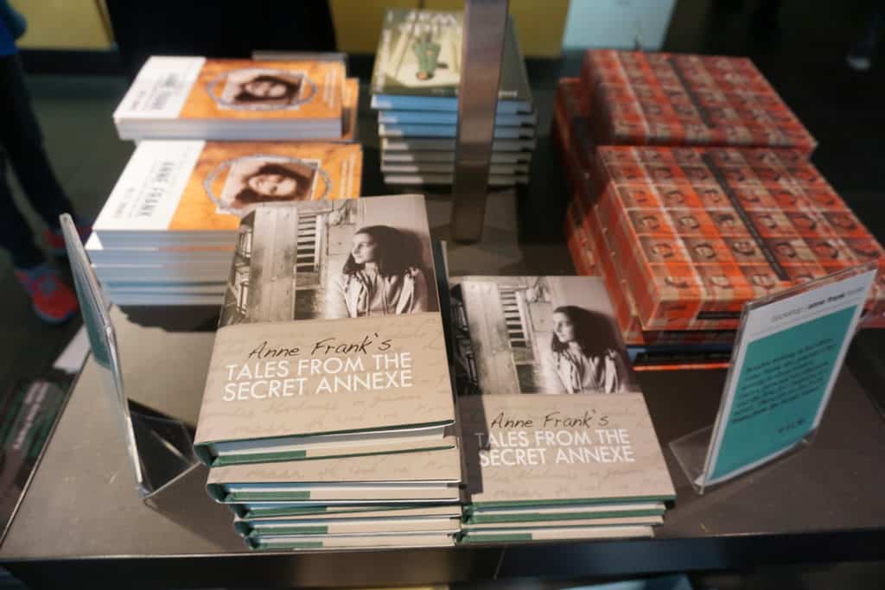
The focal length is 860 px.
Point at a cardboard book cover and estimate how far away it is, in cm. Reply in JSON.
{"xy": [328, 335], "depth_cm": 47.9}
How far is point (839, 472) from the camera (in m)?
0.56
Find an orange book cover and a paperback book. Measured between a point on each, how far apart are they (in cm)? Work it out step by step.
Orange book cover: at (222, 181), depth ≈ 62.4 cm
Paperback book: at (686, 103), depth ≈ 72.8 cm
Offset in the image plane ≈ 37.6 cm
Depth offset = 72.8 - 62.4 = 10.4 cm
Straight-line distance = √(offset in the image plane² + depth offset²) = √(37.6² + 10.4²) = 39.0 cm
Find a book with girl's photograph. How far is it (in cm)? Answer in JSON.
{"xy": [537, 336], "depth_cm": 56.6}
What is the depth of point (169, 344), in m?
0.61
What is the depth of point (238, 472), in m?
0.46
